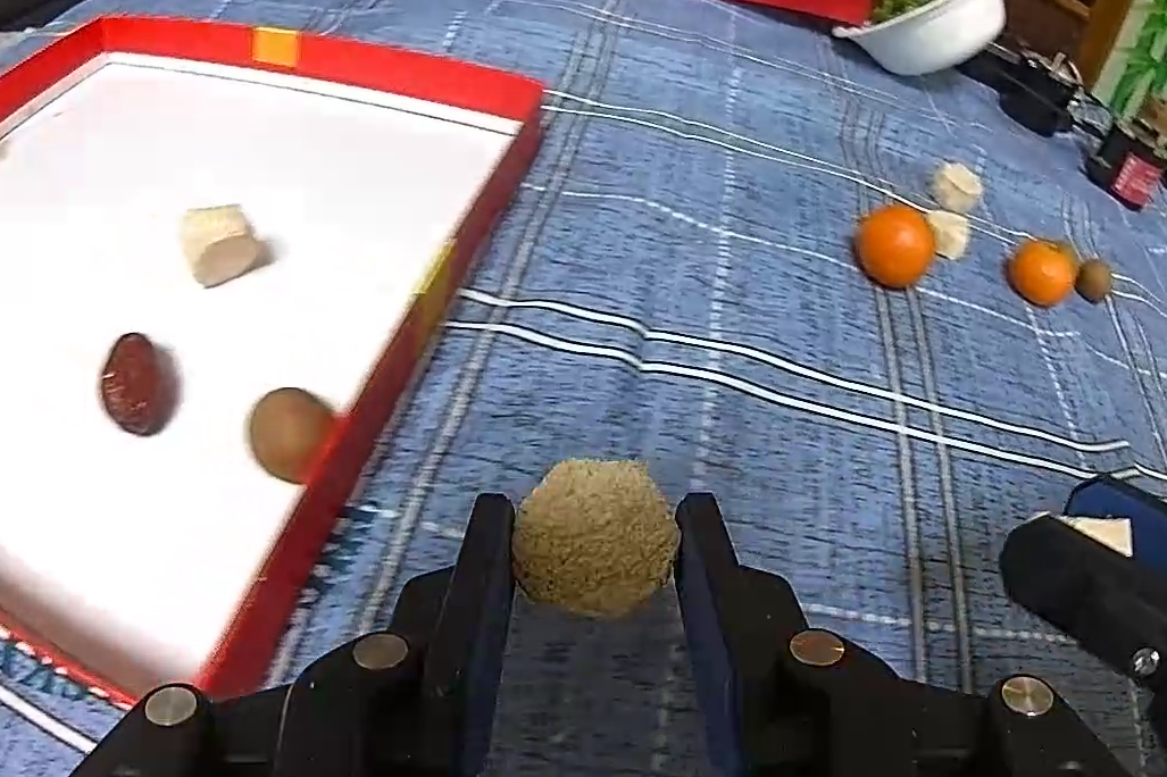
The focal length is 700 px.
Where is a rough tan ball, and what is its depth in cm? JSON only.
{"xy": [598, 529], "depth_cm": 10.9}
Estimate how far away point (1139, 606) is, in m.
0.084
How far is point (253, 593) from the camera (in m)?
0.117
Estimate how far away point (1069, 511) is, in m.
0.128
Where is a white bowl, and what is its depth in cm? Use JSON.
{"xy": [951, 27], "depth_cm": 38.7}
